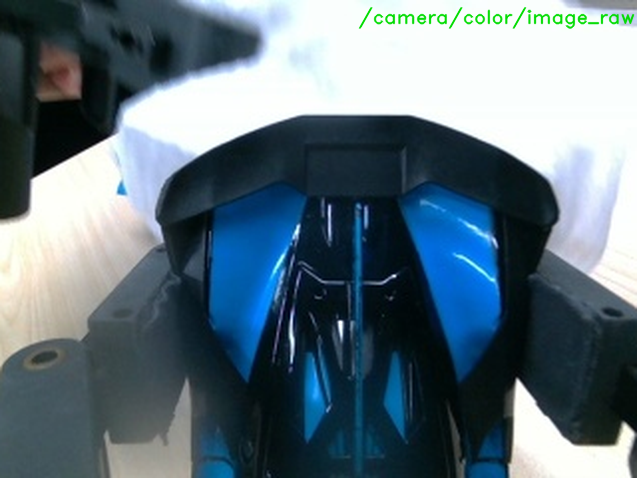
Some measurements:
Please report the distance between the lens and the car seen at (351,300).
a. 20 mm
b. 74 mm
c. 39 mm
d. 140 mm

b

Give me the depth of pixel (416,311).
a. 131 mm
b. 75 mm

b

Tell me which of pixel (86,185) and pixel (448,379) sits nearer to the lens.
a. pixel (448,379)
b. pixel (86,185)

a

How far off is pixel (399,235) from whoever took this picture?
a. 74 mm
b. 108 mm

a

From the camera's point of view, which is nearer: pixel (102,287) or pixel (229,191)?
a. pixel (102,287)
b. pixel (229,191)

b

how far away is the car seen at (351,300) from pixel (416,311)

12 mm

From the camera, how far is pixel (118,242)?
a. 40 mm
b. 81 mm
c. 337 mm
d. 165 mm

c

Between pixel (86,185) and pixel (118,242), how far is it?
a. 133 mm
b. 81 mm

a

